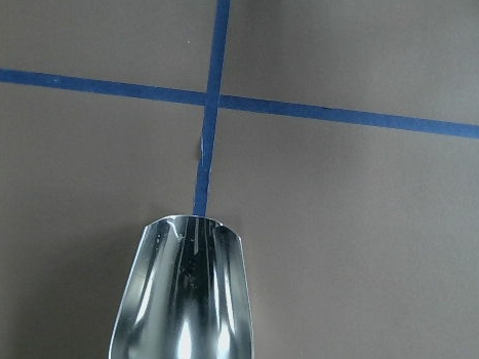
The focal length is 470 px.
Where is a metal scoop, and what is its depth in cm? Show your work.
Location: (181, 348)
Endpoints: (110, 347), (252, 347)
Size in the image = 252 - 110 = 142 px
Actual size ~ 9.8 cm
Depth = focal length * actual size / size in the image = 470 * 9.8 / 142 = 32.4 cm
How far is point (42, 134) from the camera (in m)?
0.36
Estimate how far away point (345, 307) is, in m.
0.36
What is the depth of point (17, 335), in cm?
35.5
